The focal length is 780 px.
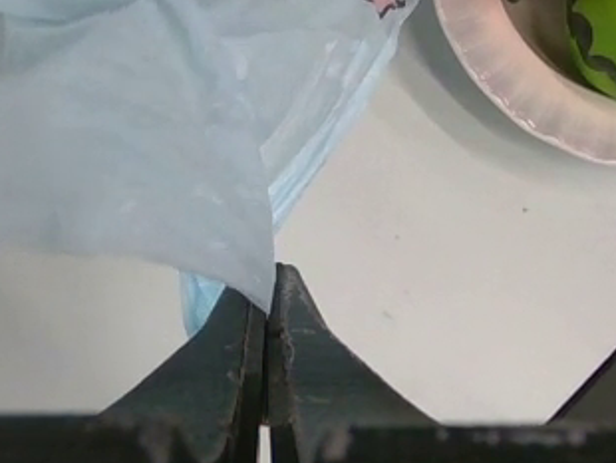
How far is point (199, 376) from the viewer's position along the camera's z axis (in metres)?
0.09

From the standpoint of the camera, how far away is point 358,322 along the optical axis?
38.9cm

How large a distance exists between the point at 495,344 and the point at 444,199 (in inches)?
3.05

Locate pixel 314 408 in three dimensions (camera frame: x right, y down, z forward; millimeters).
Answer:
(1, 18, 84)

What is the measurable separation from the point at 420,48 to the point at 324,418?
0.33 m

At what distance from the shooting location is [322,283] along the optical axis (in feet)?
1.27

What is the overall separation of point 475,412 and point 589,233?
106mm

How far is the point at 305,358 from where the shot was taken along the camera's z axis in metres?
0.10

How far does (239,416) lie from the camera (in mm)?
82

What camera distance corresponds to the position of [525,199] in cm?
39.1

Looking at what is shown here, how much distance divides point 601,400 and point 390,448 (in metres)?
0.40

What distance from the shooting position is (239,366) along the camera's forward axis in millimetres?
96

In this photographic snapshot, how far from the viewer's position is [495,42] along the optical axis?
0.35 m

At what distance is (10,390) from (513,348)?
249 millimetres

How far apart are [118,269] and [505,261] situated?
0.629 ft

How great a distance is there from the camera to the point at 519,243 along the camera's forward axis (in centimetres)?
39.3

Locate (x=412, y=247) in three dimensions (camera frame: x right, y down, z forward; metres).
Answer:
(0.051, 0.006, 0.389)

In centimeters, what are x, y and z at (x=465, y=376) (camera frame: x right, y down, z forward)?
(7.9, 7.1, 39.5)
